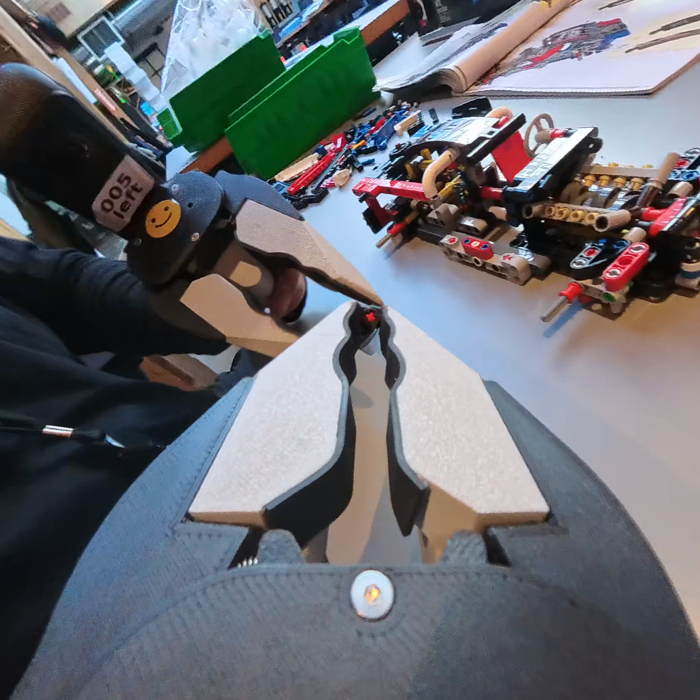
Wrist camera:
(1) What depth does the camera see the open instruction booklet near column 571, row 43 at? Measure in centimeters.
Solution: About 35.9 centimeters
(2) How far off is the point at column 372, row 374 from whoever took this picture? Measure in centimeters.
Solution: About 23.1 centimeters
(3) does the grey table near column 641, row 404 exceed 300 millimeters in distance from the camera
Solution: No
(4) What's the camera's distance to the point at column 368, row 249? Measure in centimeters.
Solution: About 33.3 centimeters
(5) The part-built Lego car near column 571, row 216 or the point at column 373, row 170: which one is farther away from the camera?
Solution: The point at column 373, row 170
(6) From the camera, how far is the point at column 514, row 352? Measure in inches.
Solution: About 7.3 inches
